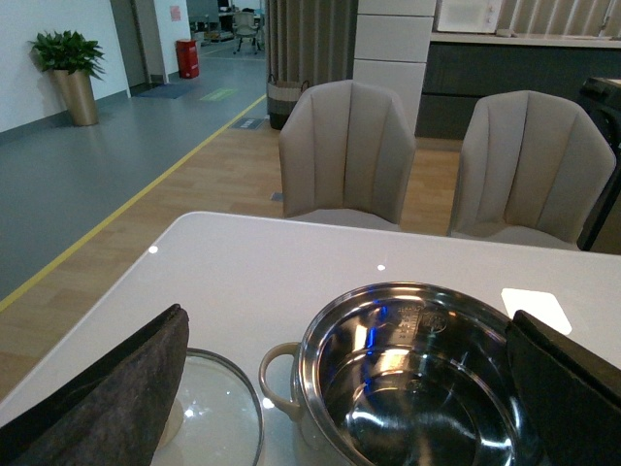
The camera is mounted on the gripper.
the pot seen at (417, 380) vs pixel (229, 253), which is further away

pixel (229, 253)

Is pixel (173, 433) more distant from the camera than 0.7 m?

nope

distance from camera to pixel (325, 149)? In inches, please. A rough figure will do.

56

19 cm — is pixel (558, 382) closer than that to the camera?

yep

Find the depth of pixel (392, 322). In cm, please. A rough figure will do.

43

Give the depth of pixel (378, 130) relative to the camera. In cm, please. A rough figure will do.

136

